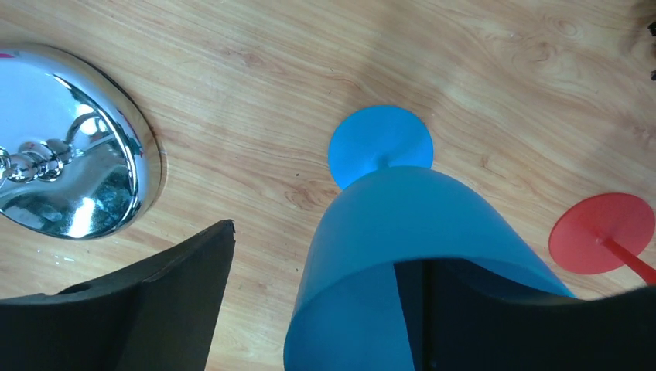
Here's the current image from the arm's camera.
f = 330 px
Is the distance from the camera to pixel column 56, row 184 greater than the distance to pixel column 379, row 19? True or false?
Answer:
True
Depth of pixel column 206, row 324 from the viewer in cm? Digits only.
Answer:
11.1
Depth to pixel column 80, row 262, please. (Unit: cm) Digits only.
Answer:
30.0
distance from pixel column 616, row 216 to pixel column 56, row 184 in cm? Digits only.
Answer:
41.5
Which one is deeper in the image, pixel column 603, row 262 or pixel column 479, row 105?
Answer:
pixel column 603, row 262
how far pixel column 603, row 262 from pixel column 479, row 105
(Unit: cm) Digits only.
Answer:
17.5
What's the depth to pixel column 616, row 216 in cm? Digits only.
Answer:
24.8
